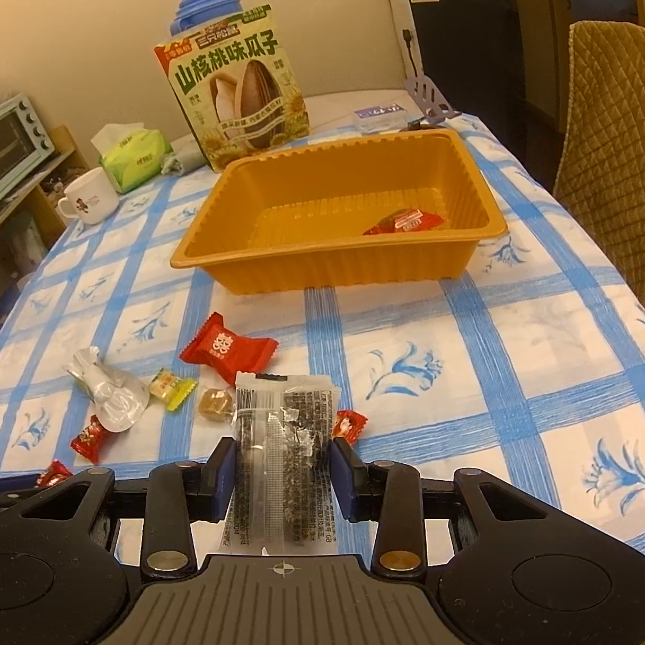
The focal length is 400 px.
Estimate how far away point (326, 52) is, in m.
0.99
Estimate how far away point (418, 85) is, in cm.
46.1
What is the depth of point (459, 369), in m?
0.26
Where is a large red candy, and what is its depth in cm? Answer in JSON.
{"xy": [225, 347], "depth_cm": 30.1}
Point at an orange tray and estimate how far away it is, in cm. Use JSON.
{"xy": [470, 169], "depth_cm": 30.6}
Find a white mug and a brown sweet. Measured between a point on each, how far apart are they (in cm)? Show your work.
White mug: at (91, 196), depth ≈ 60.3 cm
Brown sweet: at (217, 403), depth ≈ 28.6 cm
Offset in the image plane ≈ 42.5 cm
Depth offset = 60.3 - 28.6 = 31.7 cm
Straight-line distance = √(offset in the image plane² + depth offset²) = √(42.5² + 31.7²) = 53.0 cm
